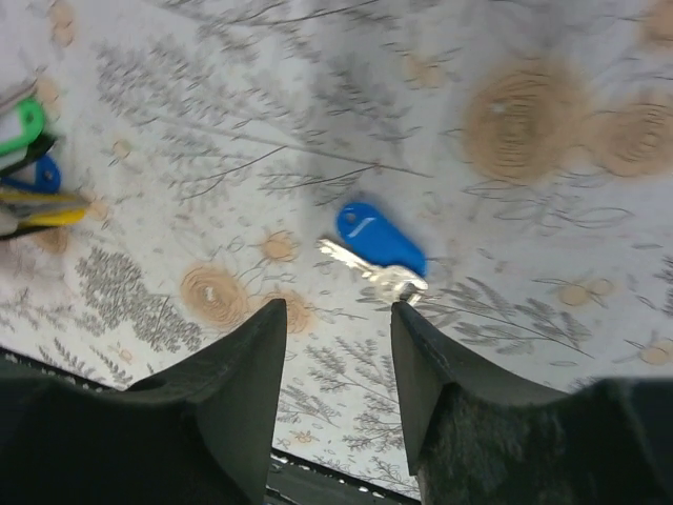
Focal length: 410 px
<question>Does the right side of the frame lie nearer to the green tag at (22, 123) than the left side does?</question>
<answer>no</answer>
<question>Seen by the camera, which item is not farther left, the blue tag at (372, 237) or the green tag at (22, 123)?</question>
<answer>the blue tag</answer>
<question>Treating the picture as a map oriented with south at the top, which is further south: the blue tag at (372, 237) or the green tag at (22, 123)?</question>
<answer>the green tag</answer>
